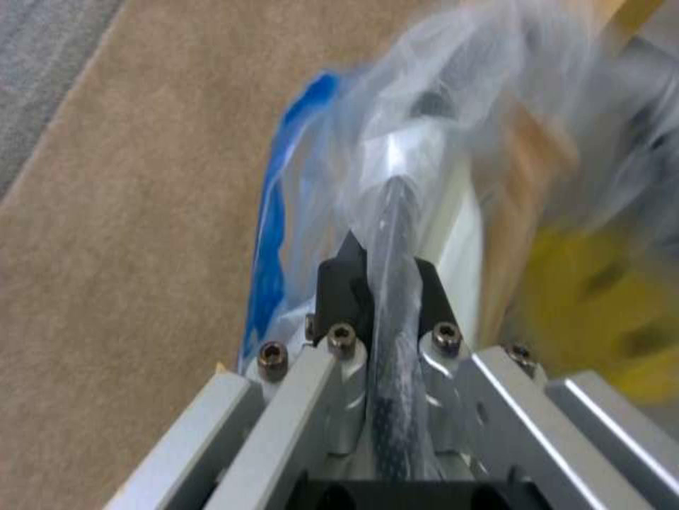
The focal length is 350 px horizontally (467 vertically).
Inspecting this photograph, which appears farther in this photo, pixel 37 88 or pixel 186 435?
pixel 37 88

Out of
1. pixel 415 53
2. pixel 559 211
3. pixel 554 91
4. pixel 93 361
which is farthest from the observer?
pixel 93 361

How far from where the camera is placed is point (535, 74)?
0.509ft

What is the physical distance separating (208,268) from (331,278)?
1.308 feet

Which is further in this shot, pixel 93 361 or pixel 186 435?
pixel 93 361

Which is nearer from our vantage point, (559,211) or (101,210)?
(559,211)

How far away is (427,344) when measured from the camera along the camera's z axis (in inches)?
3.76

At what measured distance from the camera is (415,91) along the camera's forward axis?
126 mm

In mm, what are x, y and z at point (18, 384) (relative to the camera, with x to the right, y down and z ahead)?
(-346, 107, 371)

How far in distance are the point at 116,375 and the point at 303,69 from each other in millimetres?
464

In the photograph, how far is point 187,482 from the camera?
2.47 inches

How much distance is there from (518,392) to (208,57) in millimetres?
625

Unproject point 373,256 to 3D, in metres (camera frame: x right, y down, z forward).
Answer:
(0.012, 0.000, 0.113)

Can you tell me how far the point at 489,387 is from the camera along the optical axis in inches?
3.06

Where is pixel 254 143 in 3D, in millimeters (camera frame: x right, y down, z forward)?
(-132, -135, 553)

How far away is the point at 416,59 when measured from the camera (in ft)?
0.445

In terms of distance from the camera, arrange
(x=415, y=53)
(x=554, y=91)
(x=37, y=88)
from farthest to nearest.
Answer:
1. (x=37, y=88)
2. (x=554, y=91)
3. (x=415, y=53)

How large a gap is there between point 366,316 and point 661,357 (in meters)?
0.194

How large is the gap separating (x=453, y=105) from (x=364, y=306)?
0.074m

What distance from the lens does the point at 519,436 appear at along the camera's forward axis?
70 mm

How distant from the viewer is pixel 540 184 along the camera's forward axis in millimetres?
179

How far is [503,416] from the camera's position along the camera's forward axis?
0.244 feet

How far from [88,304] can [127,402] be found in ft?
0.345
